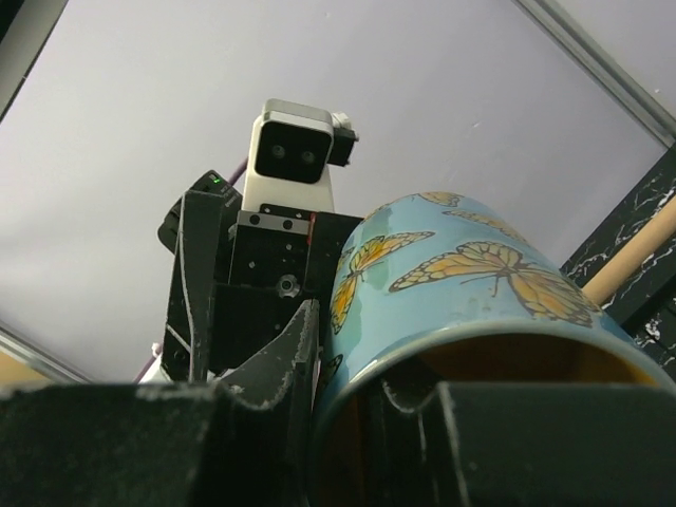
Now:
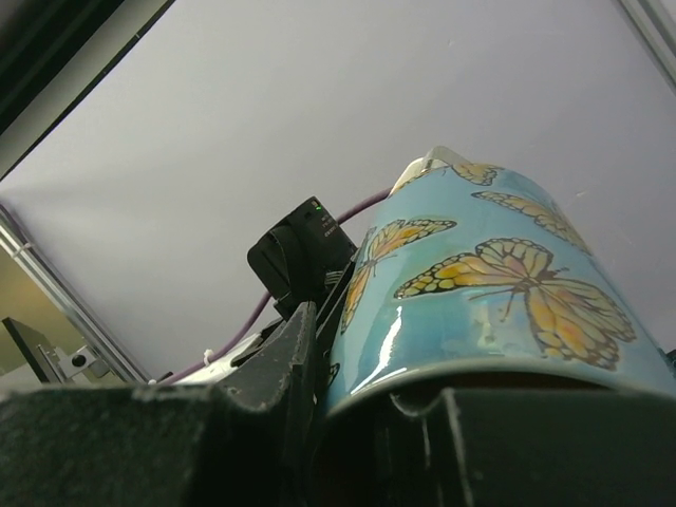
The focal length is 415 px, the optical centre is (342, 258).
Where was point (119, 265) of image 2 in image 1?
[72, 302]
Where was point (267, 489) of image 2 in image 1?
on the gripper
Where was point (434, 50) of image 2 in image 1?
[314, 23]
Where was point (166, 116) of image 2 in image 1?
[76, 146]
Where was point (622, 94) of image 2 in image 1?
[487, 27]
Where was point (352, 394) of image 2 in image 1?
moved
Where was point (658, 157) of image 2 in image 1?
[532, 75]
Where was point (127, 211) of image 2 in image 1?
[64, 248]
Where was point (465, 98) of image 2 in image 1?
[353, 62]
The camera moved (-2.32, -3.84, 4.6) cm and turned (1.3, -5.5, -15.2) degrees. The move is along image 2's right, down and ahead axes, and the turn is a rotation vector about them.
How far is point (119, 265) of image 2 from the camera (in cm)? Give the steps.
Same point in image 1: (72, 302)
Lens distortion: small
With the camera's turn undone = (72, 302) rotated by (-1.3, 5.5, 15.2) degrees = (122, 245)
Disparity in y = 245 − 265 = -20 px
Pixels from centre = 245 − 258 = -13 px
Depth = (focal length × move down − pixels from centre × move ahead) ÷ disparity = (415 × (-3.84) − (-13) × 4.6) ÷ (-20) = (-1593.6 − (-59.8)) ÷ (-20) = -1533.8 ÷ (-20) = 76.7 cm
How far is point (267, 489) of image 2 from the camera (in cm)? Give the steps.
Same point in image 1: it moves with the camera, so can't triangulate
Depth ≈ 5.8 cm
